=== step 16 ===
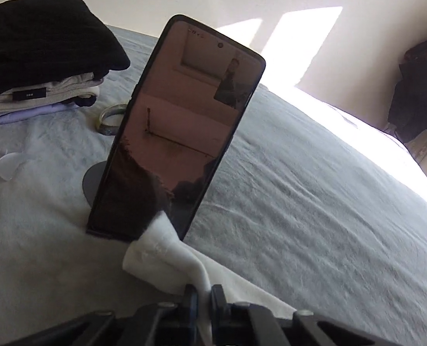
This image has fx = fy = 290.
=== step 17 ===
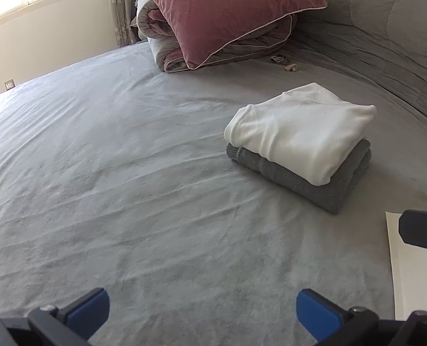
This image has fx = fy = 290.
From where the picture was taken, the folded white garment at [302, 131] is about 36.8 cm away.
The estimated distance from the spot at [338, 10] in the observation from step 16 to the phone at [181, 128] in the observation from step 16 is 175.0 cm.
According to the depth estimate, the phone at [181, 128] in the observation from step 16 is 19.1 cm from the camera.
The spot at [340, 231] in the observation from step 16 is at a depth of 34.1 cm.
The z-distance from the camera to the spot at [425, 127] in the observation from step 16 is 175.8 cm.
